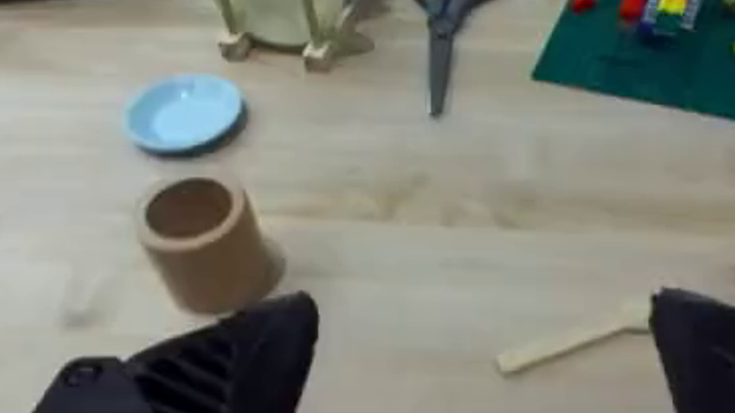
Operator: I'm wondering how far the wooden fork near (576, 341) is from the tan container near (206, 244). Answer in cm.
Robot: 19.8 cm
Operator: What is the distance between the camera and the tan container near (206, 244) (cm)?
Robot: 38.9 cm
Operator: Give me the range from the camera to point (528, 129). Answer in cm.
Robot: 49.7 cm
Operator: Estimate depth: point (492, 131). Answer in cm.
Robot: 50.1 cm
Operator: How far away from the viewer does the wooden fork near (576, 341) sit (cm)?
Robot: 37.5 cm
Operator: Along the viewing direction, how far away is point (3, 397) (cm)?
Robot: 40.9 cm
Operator: What distance is point (538, 135) from the camera at (cm)?
Robot: 49.2 cm
